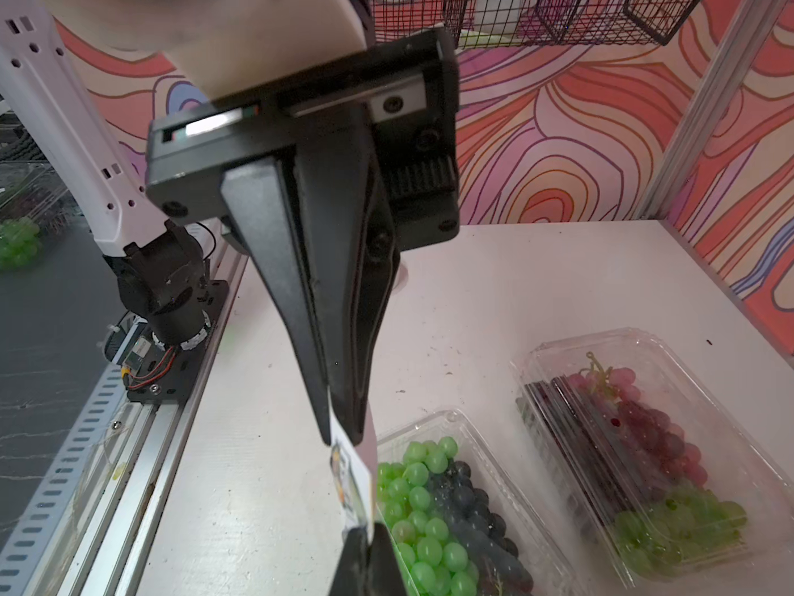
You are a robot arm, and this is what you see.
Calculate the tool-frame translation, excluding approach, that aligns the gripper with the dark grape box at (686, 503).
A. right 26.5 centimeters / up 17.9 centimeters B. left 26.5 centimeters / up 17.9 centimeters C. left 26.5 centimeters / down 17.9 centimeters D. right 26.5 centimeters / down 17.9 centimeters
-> D
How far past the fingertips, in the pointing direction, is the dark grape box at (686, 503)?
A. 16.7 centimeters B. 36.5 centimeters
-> A
